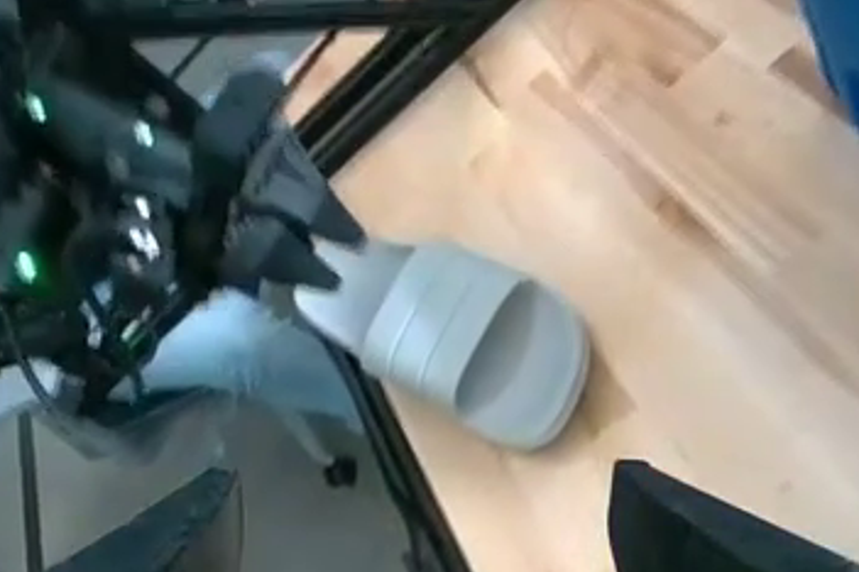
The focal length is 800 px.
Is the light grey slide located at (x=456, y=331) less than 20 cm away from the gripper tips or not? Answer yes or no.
no

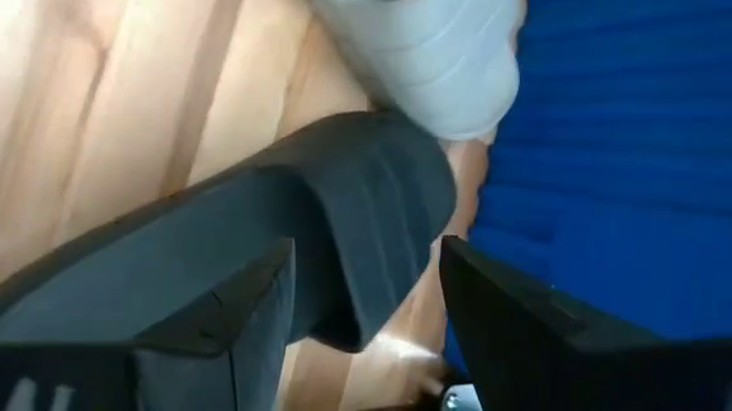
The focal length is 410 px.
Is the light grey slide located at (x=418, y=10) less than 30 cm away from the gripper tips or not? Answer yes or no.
yes

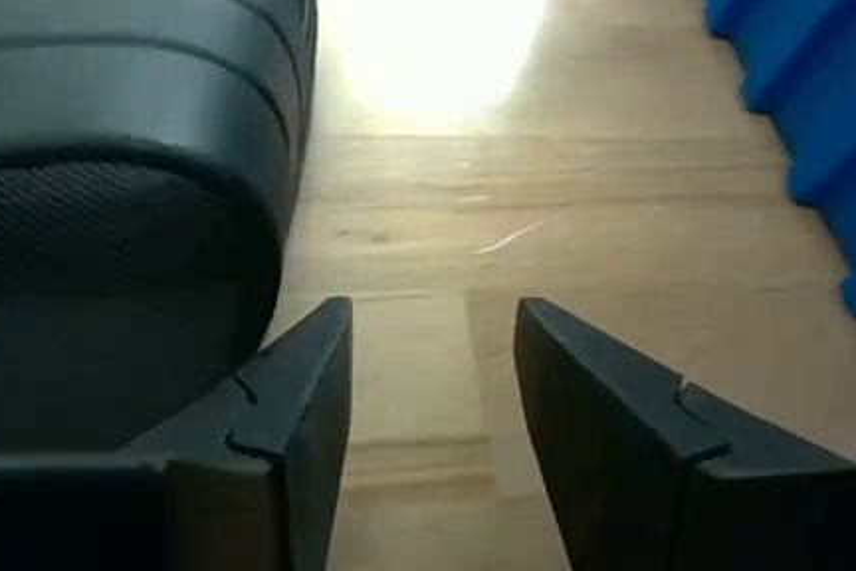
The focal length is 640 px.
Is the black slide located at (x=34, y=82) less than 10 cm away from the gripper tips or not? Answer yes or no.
yes

